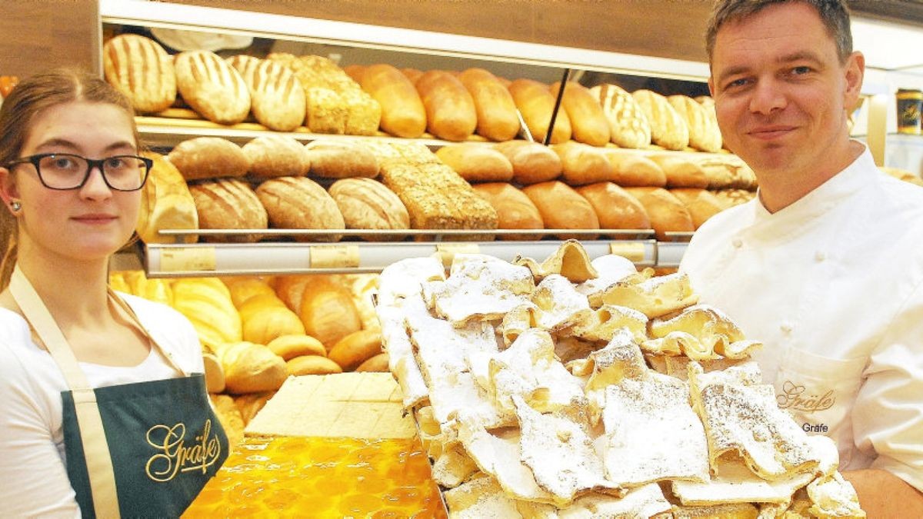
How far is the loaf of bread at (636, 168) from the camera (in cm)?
298.4
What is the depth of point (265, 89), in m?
2.539
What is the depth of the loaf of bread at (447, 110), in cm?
287.5
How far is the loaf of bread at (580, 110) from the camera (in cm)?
315.0
